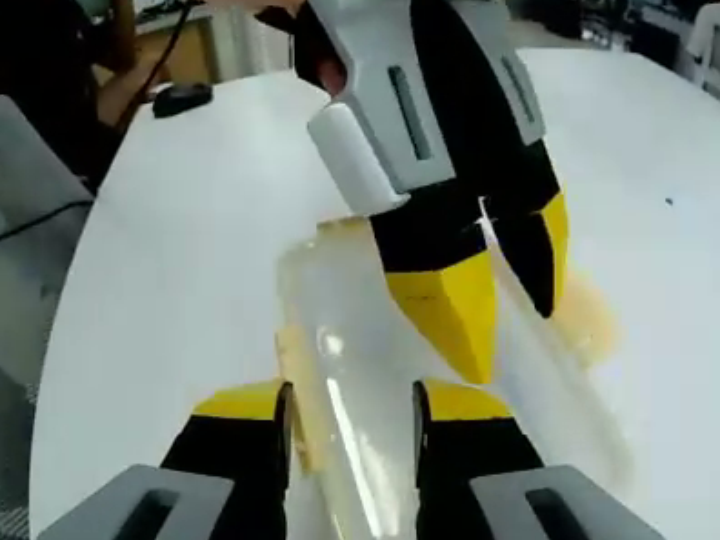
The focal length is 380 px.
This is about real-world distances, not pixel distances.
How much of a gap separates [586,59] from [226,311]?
85.3cm

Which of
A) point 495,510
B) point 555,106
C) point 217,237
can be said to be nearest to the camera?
point 495,510

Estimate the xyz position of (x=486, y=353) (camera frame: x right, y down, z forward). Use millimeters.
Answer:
(39, 27, 113)

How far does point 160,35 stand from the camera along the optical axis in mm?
1383

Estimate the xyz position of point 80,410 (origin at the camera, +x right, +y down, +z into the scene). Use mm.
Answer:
(-181, 101, 194)

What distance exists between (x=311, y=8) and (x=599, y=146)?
426 millimetres

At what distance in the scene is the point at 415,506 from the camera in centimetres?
16.4

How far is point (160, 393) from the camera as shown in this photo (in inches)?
8.18

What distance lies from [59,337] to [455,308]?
29.4 cm

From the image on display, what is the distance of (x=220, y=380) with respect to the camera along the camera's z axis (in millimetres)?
216

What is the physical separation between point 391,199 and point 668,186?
413 mm

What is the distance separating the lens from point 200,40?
1.577 metres

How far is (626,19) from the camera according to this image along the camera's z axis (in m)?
2.960

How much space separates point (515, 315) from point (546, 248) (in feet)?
0.368

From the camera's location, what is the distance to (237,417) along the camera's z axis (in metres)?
0.086

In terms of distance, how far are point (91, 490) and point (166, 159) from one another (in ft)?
1.197

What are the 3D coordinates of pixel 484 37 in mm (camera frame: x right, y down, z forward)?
(45, -80, 112)

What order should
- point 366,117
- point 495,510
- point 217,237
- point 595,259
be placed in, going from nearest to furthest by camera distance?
point 495,510, point 366,117, point 595,259, point 217,237

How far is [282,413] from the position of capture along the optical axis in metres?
0.097

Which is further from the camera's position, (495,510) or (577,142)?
(577,142)

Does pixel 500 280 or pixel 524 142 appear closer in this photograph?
pixel 524 142

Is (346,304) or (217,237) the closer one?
(346,304)

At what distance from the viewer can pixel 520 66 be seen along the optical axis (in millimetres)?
123
